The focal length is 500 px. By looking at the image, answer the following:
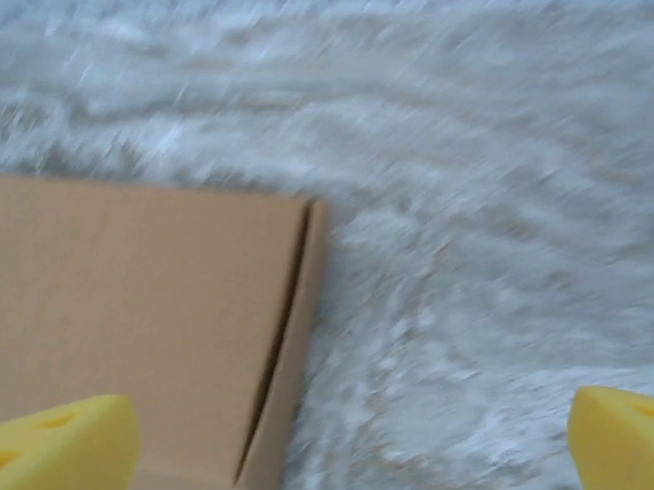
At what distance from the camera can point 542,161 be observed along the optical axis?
1.140ft

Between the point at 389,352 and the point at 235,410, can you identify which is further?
the point at 389,352

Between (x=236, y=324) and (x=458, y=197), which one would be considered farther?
(x=458, y=197)

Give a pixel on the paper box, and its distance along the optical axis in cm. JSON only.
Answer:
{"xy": [105, 342], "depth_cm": 26.4}

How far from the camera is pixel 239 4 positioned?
489 millimetres

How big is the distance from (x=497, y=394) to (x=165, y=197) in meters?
0.227

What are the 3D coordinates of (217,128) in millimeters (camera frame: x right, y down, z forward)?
(-90, -96, 408)

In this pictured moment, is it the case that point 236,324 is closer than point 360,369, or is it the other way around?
point 236,324

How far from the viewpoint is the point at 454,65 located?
0.406 m

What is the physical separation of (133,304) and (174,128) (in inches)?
7.59

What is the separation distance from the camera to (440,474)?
0.263m

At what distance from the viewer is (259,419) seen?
9.66 inches

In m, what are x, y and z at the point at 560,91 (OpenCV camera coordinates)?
(0.183, -0.120, 0.377)

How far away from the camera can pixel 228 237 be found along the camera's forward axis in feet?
0.942

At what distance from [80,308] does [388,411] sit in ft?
0.586

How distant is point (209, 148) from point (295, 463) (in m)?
0.243

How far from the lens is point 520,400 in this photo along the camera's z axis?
0.274m

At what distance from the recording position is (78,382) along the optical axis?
0.255 meters
